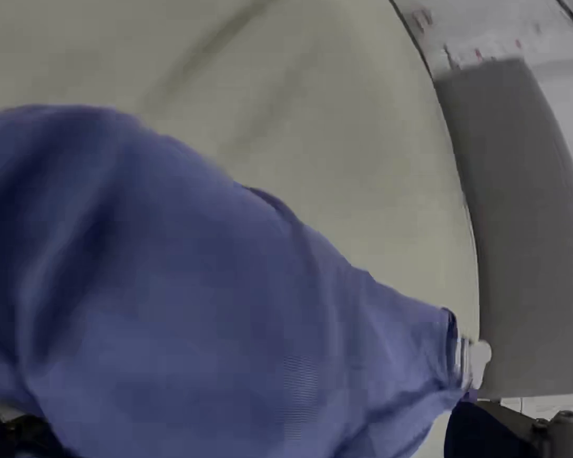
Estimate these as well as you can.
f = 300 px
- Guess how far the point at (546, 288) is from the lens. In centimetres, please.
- 77.9 cm.
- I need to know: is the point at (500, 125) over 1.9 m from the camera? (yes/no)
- No.
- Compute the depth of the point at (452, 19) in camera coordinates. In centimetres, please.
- 538.2 cm.
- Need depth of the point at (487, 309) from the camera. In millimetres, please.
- 899 mm.
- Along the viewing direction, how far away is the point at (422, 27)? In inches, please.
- 228.6 in.
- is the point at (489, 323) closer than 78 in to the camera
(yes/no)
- Yes.
